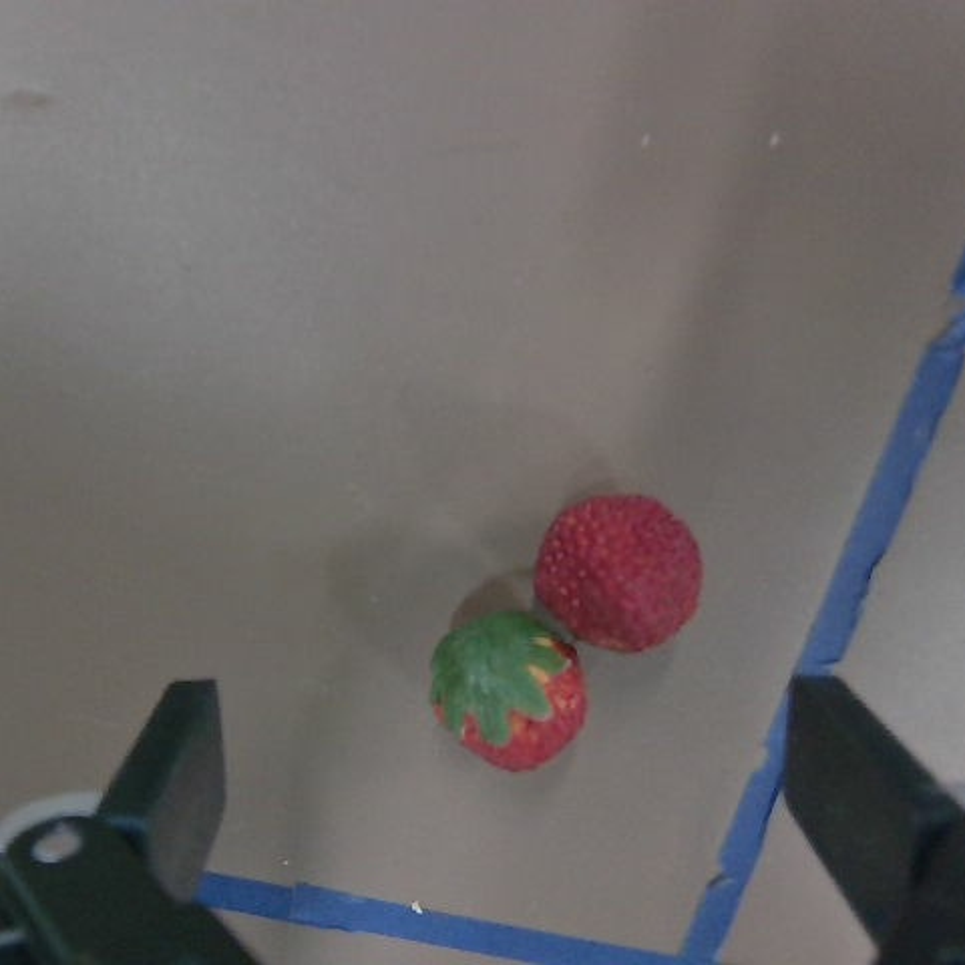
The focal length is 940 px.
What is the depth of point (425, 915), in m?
0.226
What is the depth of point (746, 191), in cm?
18.4
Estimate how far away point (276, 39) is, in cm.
17.1
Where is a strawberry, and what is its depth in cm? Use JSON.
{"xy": [507, 692], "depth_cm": 18.1}
